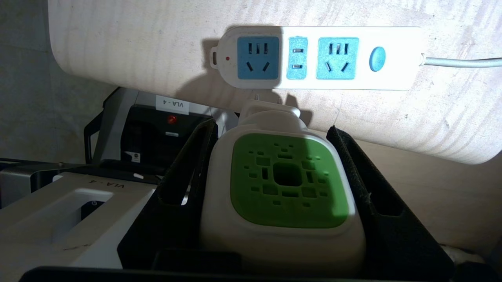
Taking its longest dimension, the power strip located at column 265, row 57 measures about 17.9cm.
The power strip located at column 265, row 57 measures 4.8cm across.
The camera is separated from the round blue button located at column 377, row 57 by 20.3cm.
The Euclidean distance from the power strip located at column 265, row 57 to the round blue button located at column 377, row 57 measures 9.0cm.
